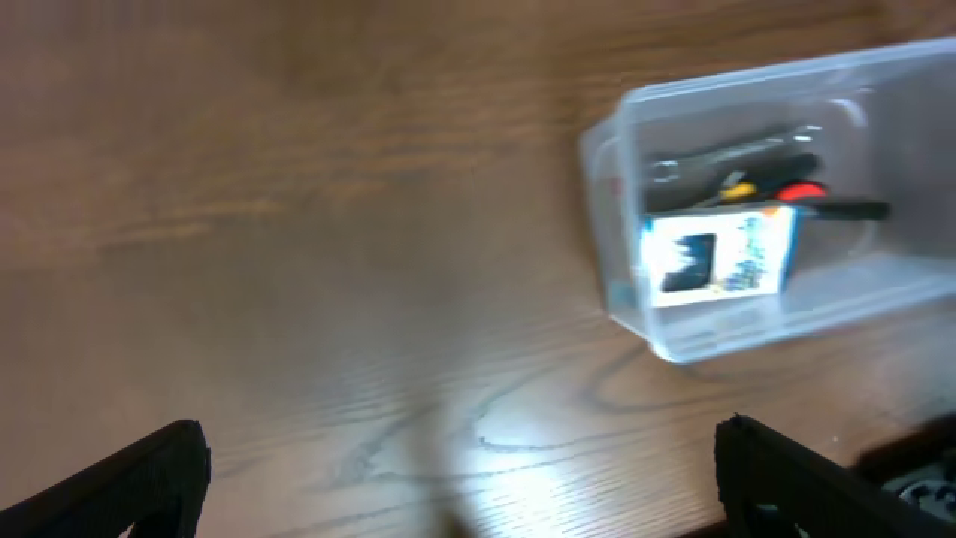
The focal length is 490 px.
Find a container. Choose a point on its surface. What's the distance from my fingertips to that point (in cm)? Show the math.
Where the fingertips would meet: at (476, 442), depth: about 9.5 cm
Container: at (874, 96), depth: about 45.1 cm
Forward = object depth - fingertip depth = 45.1 - 9.5 = 35.6 cm
Right of the fingertips: about 37.1 cm
Down from the fingertips: about -19.8 cm
Total distance = sqrt(forward^2 + right^2 + down^2) = sqrt(35.6^2 + 37.1^2 + (-19.8)^2) = 55.1 cm
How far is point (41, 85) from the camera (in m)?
0.334
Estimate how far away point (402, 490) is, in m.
0.403
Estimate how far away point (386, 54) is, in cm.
37.3
